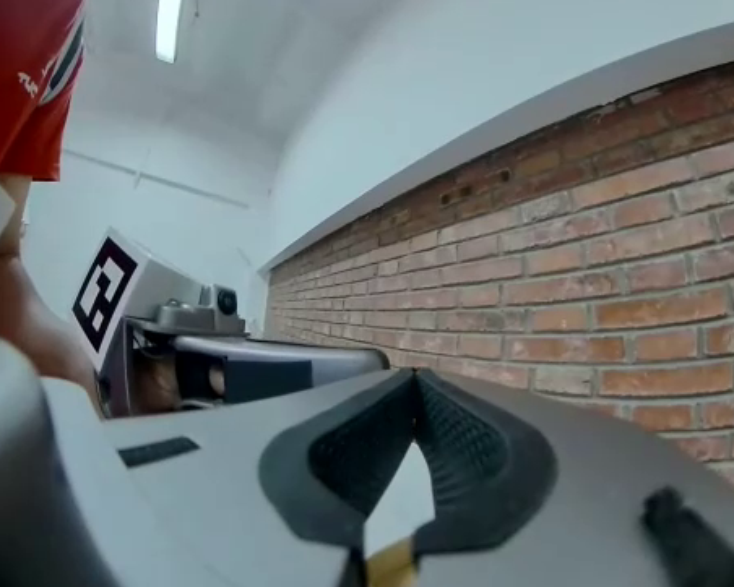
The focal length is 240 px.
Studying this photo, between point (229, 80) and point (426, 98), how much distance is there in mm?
2784

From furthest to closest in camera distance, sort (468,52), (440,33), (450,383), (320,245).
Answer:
(320,245), (440,33), (468,52), (450,383)

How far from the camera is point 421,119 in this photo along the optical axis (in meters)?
0.586

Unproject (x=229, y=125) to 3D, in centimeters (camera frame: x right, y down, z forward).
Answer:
(-181.5, -199.1, 252.8)

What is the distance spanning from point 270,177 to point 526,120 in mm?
3098

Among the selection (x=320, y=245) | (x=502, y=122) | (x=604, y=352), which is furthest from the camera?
(x=320, y=245)

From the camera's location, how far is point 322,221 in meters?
1.095

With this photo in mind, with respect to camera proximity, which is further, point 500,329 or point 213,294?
point 500,329

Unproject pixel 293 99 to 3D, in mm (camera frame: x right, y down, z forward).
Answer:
(-911, -2079, 2214)

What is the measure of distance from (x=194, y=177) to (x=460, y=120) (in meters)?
2.996

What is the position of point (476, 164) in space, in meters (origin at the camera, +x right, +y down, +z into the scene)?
(0.301, -0.359, 0.579)

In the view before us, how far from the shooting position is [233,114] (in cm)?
246.8

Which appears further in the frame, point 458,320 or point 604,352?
point 458,320

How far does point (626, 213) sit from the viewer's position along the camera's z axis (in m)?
0.278

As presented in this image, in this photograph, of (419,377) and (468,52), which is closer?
(419,377)

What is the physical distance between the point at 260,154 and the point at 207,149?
65.1cm

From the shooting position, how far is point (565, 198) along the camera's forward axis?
0.378m

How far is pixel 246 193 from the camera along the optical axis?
267.1 centimetres

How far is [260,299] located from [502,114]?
8.926ft

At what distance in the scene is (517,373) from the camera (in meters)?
0.453

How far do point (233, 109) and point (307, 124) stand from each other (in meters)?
1.379

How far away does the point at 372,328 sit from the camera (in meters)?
0.914

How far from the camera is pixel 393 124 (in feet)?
2.315
